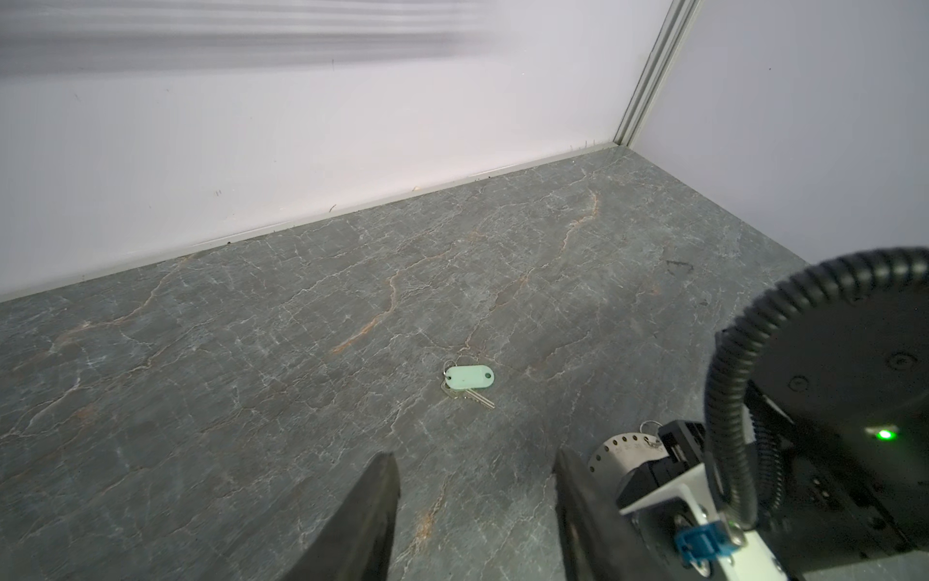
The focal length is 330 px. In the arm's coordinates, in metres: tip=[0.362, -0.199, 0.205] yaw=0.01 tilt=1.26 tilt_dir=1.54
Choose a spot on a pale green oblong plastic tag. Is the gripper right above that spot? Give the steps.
Pale green oblong plastic tag: pixel (469, 376)
Spot straight below the gripper: (437, 567)
Error right in the image ≈ 0.023 m
Error up in the image ≈ 0.139 m
Image right, in the arm's axes = (cos(yaw), sin(yaw)) = (cos(0.01), sin(0.01)) = (1.000, 0.010)
Image up, in the arm's axes = (-sin(yaw), cos(yaw)) = (-0.010, 1.000)
Move = error right × image right + error up × image up = 0.023 × (1.000, 0.010) + 0.139 × (-0.010, 1.000) = (0.022, 0.139) m
Target = tip + move = (0.362, -0.199) + (0.022, 0.139) = (0.384, -0.060) m
Length of the move = √(0.022² + 0.139²) = 0.141 m
Lined up (within 0.02 m)? 0.141 ≥ 0.02, so no
